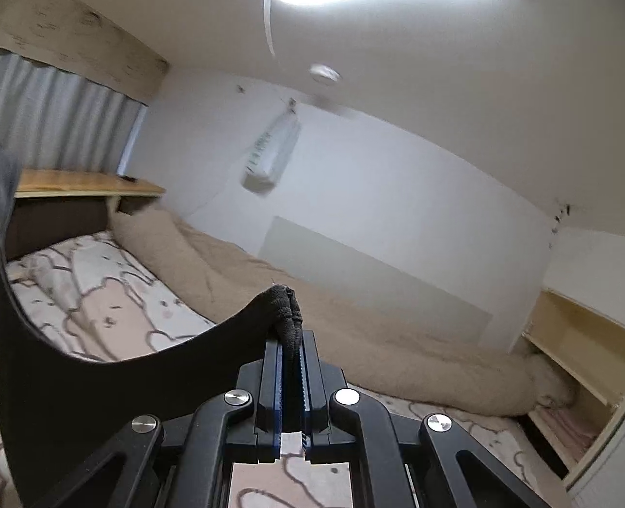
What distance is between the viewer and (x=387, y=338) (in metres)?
1.11

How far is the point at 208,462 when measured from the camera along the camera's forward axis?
0.168ft

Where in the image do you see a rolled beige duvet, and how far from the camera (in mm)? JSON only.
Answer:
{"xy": [335, 316], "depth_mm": 1116}

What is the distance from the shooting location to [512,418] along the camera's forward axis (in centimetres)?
97.1

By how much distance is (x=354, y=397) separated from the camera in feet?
0.25

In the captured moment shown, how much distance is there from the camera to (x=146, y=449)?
0.169ft

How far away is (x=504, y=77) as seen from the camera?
1.736 ft

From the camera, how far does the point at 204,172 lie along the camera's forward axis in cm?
127.3

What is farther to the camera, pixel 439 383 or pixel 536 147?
pixel 439 383

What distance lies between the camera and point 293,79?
1077 mm

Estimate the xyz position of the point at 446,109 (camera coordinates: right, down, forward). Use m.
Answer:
(0.458, -0.484, 0.845)

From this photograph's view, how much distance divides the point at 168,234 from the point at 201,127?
56.1 centimetres

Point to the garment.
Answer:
(59, 394)

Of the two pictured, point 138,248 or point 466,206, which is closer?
point 138,248

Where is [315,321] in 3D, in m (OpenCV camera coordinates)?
(0.014, 0.244, 1.068)

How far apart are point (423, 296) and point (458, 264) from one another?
22.2cm

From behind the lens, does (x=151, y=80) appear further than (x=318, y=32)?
Yes

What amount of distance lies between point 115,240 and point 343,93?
106.9 centimetres

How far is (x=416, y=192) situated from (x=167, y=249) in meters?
1.04
